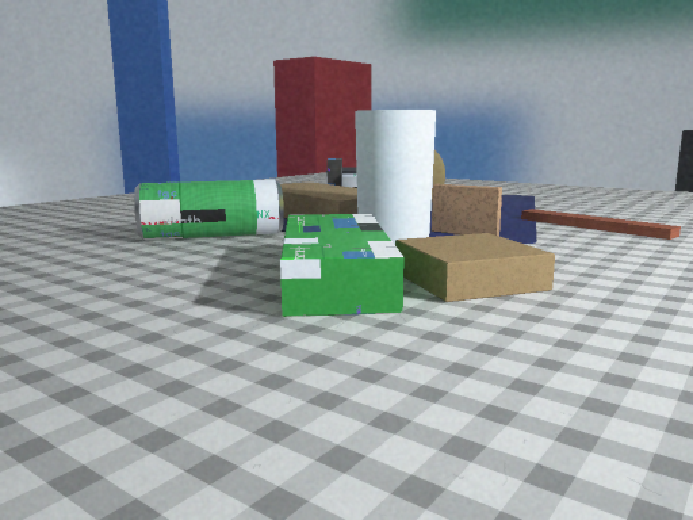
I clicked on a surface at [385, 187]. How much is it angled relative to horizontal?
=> 88 degrees.
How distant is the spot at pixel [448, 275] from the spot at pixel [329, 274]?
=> 3.0 inches.
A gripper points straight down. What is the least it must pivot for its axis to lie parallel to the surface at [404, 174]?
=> 2 degrees.
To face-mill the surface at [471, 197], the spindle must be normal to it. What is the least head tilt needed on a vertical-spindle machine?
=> 90 degrees.
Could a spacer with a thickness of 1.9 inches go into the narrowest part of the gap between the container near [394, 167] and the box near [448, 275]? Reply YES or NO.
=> YES.
